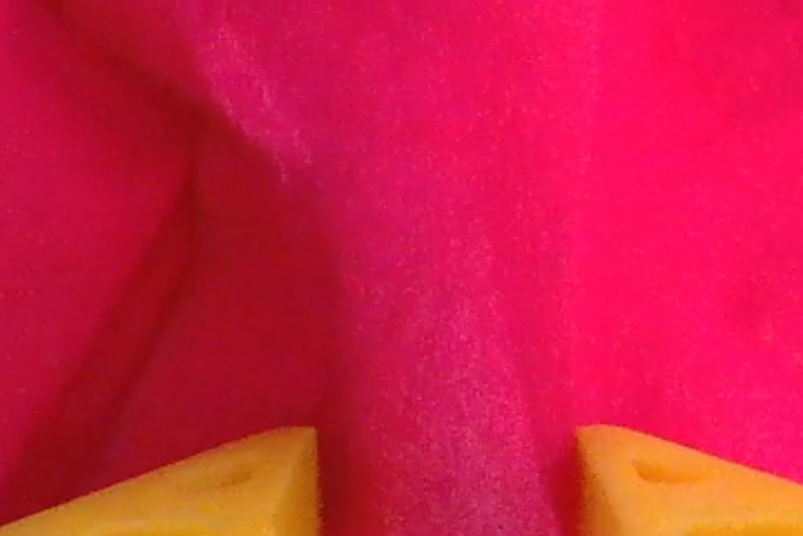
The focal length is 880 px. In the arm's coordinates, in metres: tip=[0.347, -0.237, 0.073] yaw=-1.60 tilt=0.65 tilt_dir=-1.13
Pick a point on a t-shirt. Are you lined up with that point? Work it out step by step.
T-shirt: at (407, 50)
Going straight down, the gripper lands at: (445, 473)
Gap right in the image: about 0.001 m
Gap up in the image: about 0.044 m
Image right, in the arm's axes = (cos(yaw), sin(yaw)) = (cos(-1.60), sin(-1.60)) = (-0.029, -1.000)
Image up, in the arm's axes = (-sin(yaw), cos(yaw)) = (1.000, -0.029)
Move = gap right * image right + gap up * image up = 0.001 * (-0.029, -1.000) + 0.044 * (1.000, -0.029) = (0.044, -0.002) m
Target = tip + move = (0.347, -0.237) + (0.044, -0.002) = (0.391, -0.239) m
Distance to move = sqrt(0.044^2 + (-0.002)^2) = 0.044 m
Lined up (within 0.02 m)? 0.044 >= 0.02, so no
